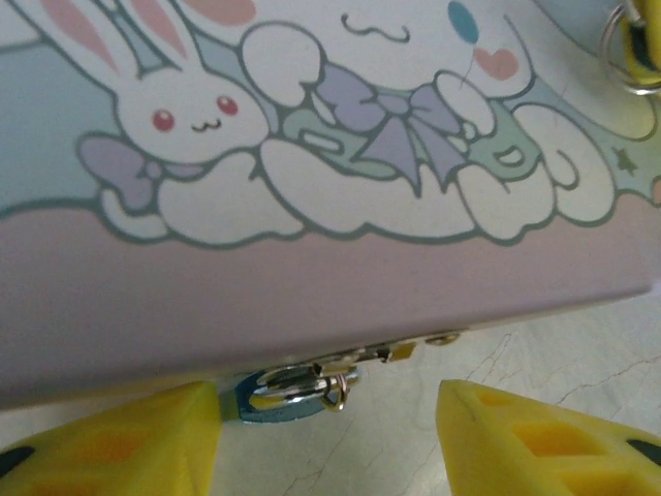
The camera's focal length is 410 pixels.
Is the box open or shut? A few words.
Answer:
It is shut
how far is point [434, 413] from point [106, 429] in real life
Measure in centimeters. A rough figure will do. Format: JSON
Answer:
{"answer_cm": 9}
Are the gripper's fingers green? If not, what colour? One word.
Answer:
Yellow
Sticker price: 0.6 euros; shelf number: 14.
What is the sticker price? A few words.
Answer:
0.6 euros
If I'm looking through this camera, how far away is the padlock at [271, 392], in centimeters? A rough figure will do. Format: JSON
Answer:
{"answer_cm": 8}
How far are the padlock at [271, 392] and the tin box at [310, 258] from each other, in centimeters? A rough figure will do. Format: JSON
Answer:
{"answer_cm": 5}
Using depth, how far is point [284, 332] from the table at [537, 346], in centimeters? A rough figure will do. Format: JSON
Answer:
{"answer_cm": 14}
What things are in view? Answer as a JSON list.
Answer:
["cartoon-printed box", "metal latch", "blue padlock", "yellow gripper fingers", "marbled surface", "metal ring"]
